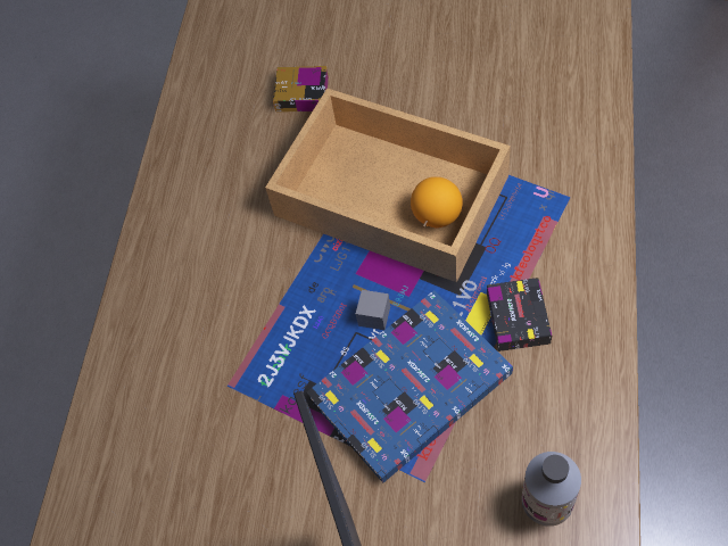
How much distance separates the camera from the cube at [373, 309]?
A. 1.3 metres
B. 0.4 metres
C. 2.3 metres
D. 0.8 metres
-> A
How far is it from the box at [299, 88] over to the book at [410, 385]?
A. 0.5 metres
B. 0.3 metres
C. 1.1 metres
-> A
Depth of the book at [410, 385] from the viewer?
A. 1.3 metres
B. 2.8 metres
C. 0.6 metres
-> A
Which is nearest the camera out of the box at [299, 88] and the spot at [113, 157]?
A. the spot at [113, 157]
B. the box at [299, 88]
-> B
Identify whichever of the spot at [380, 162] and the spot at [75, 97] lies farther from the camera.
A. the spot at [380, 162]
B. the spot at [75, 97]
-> B
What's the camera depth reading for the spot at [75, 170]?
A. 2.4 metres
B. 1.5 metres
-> A
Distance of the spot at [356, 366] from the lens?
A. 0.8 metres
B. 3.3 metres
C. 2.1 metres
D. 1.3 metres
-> D
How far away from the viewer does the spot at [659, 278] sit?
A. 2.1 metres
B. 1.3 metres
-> A
